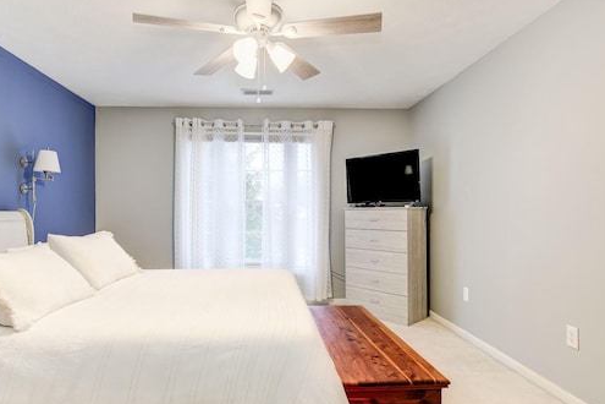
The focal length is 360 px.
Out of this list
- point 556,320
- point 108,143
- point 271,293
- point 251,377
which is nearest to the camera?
point 251,377

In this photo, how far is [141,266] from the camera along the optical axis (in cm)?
420

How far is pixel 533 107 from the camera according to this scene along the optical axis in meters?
2.64

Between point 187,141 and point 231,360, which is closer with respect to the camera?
point 231,360

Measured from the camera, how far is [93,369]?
1254 mm

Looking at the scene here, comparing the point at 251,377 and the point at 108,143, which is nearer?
the point at 251,377

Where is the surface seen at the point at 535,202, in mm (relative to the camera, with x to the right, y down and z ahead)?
(1549, 7, 2606)

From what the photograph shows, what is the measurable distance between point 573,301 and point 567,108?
1.15m

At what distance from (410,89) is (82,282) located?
3528 mm

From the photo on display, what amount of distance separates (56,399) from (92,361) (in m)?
0.17

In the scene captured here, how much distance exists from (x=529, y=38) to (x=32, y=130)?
13.0 ft

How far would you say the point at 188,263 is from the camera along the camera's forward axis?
4164mm

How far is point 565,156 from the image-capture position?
238cm

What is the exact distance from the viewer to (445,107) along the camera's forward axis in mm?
3829

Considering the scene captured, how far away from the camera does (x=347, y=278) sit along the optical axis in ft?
13.8

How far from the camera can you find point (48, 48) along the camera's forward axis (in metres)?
2.66

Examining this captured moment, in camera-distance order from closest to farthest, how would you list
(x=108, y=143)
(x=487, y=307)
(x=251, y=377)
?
1. (x=251, y=377)
2. (x=487, y=307)
3. (x=108, y=143)

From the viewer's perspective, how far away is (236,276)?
2543 millimetres

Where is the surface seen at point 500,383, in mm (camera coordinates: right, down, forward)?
(1301, 1209, 2539)

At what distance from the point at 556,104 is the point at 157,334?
8.70 ft

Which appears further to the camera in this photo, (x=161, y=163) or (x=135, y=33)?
(x=161, y=163)

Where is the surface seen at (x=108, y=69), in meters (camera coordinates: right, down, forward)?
(-1.73, -1.18, 3.09)

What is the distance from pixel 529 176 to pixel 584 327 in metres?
0.99
